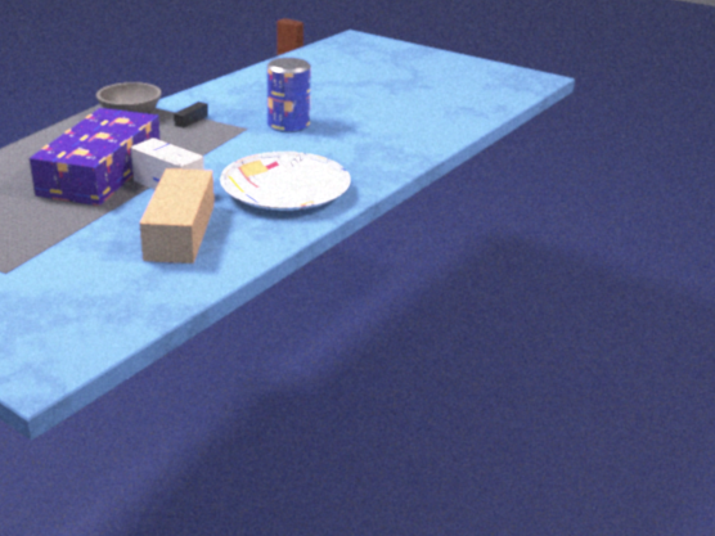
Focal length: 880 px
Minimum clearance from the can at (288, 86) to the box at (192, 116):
108 mm
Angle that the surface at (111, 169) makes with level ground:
90°
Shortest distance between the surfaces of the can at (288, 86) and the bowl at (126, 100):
187 mm
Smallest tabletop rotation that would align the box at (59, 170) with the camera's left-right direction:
77°
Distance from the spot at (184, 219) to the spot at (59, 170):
246 mm
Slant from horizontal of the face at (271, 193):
0°
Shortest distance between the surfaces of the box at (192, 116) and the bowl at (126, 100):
42 mm
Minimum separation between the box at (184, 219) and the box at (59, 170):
87 mm
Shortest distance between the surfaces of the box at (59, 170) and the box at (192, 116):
99 mm
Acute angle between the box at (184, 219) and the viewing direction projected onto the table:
1°
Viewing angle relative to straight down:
59°
